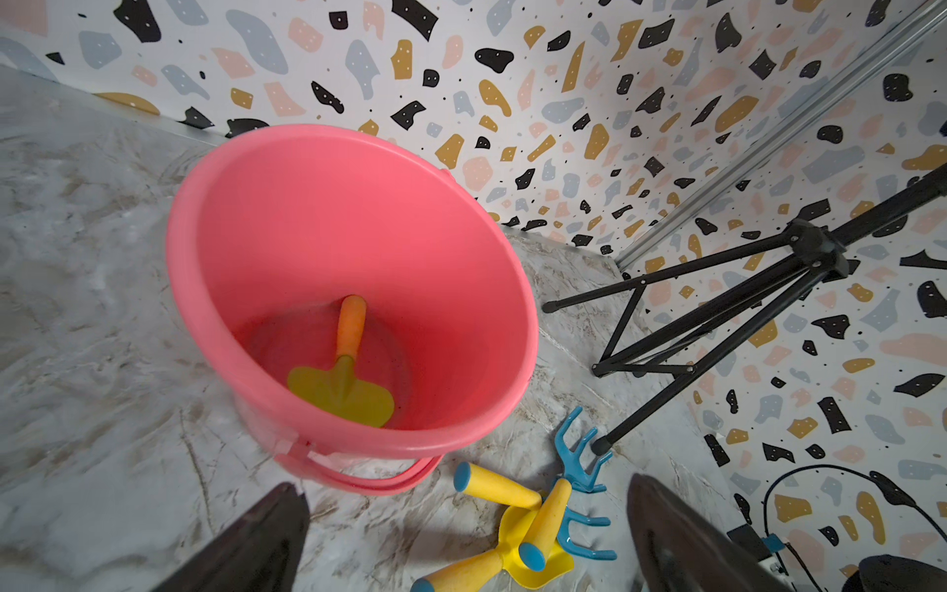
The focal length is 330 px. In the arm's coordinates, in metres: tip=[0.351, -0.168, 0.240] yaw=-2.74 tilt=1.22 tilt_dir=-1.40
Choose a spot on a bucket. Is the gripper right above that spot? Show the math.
Bucket: pixel (313, 214)
Where the gripper would land: (307, 558)
Offset right in the image ≈ -0.075 m
Offset up in the image ≈ 0.192 m
Image right, in the arm's axes = (cos(yaw), sin(yaw)) = (cos(-2.74), sin(-2.74)) = (-0.920, -0.391)
Image up, in the arm's axes = (-sin(yaw), cos(yaw)) = (0.391, -0.920)
Move = offset right × image right + offset up × image up = -0.075 × (-0.920, -0.391) + 0.192 × (0.391, -0.920) = (0.144, -0.147) m
New position = tip + move = (0.351, -0.168) + (0.144, -0.147) = (0.495, -0.315) m
Distance to move = √(0.144² + (-0.147)²) = 0.206 m
Lined up (within 0.02 m)? 0.206 ≥ 0.02, so no
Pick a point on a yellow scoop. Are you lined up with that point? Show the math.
Yellow scoop: pixel (343, 395)
Where the gripper would land: (307, 558)
Offset right in the image ≈ -0.015 m, ignoring height (the point only appears right of the landing spot because of the viewpoint)
Offset up in the image ≈ 0.085 m
Image right, in the arm's axes = (cos(yaw), sin(yaw)) = (cos(-2.74), sin(-2.74)) = (-0.920, -0.391)
Image up, in the arm's axes = (-sin(yaw), cos(yaw)) = (0.391, -0.920)
Move = offset right × image right + offset up × image up = -0.015 × (-0.920, -0.391) + 0.085 × (0.391, -0.920) = (0.047, -0.072) m
New position = tip + move = (0.351, -0.168) + (0.047, -0.072) = (0.398, -0.240) m
Distance to move = √(0.047² + (-0.072)²) = 0.086 m
Lined up (within 0.02 m)? 0.086 ≥ 0.02, so no
